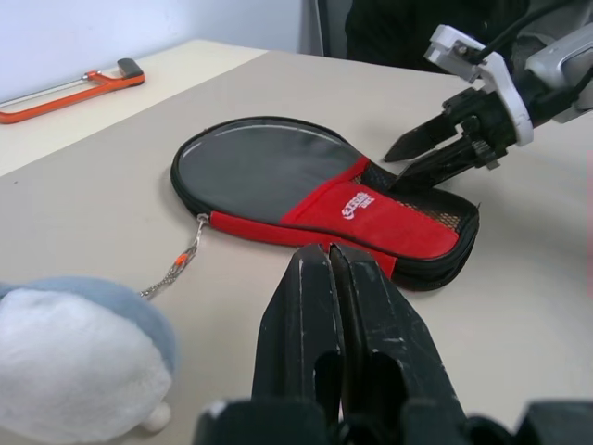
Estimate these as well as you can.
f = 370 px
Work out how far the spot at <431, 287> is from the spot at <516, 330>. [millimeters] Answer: I'd say 56 mm.
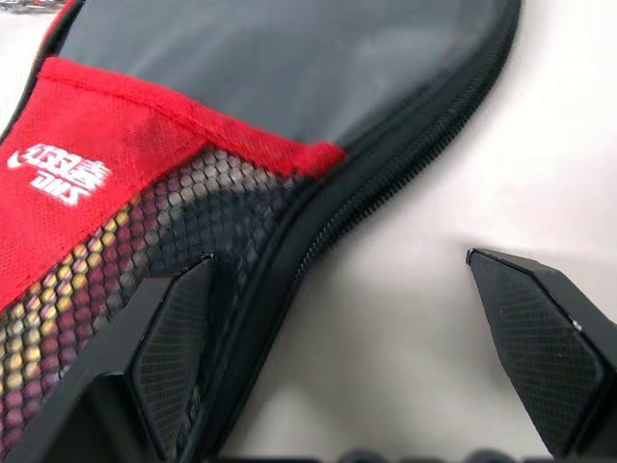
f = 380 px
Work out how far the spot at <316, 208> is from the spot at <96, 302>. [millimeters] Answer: I'd say 64 mm.
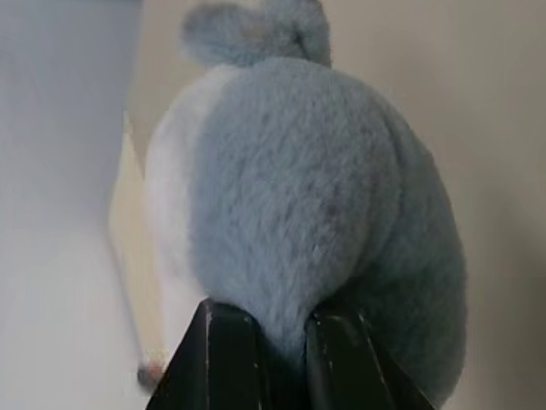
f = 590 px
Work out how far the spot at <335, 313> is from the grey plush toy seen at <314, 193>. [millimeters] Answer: I'd say 17 mm.
